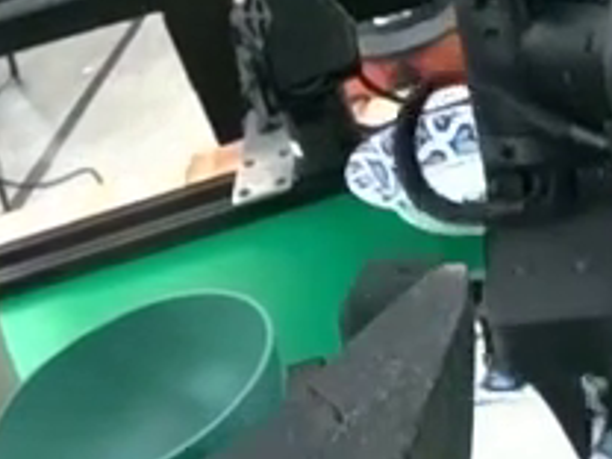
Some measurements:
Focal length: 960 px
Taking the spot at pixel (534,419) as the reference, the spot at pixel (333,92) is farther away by 29.5cm.
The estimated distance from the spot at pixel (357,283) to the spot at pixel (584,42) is 17.1cm.
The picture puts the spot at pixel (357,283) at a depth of 40.9cm.
